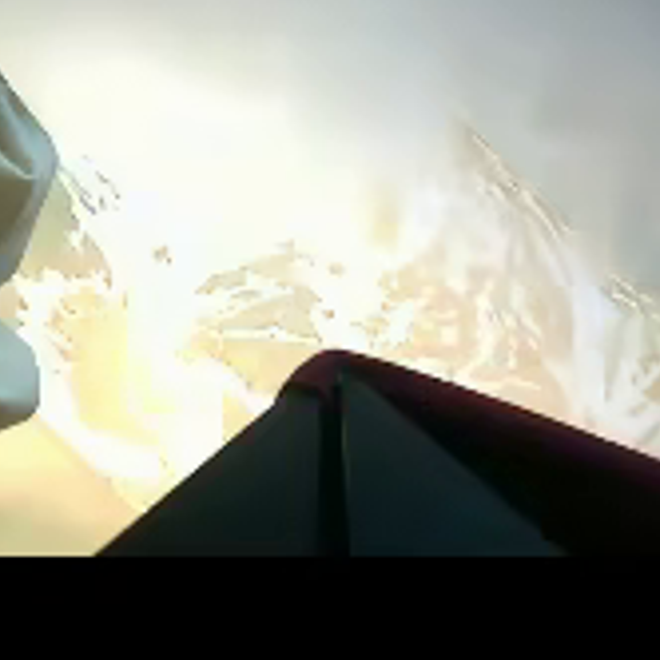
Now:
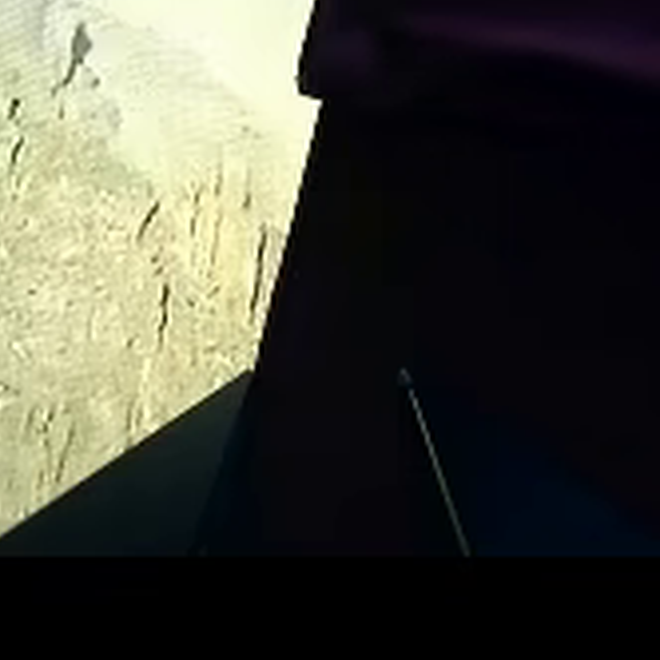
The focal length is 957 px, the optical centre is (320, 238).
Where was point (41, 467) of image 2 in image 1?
out of view
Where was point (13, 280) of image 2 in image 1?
out of view
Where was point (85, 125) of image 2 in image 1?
out of view
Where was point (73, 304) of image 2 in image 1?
out of view
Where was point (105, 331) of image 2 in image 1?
out of view
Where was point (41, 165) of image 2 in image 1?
out of view
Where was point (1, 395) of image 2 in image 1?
out of view
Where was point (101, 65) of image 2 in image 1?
out of view
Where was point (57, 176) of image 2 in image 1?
out of view
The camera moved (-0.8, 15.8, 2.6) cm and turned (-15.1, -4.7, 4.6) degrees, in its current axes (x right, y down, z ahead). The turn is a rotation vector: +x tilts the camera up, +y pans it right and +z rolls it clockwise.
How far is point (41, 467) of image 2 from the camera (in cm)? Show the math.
In image 1: out of view, so can't triangulate
Depth by eye ≈ 32.0 cm
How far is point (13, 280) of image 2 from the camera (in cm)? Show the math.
In image 1: out of view, so can't triangulate
Depth by eye ≈ 31.5 cm
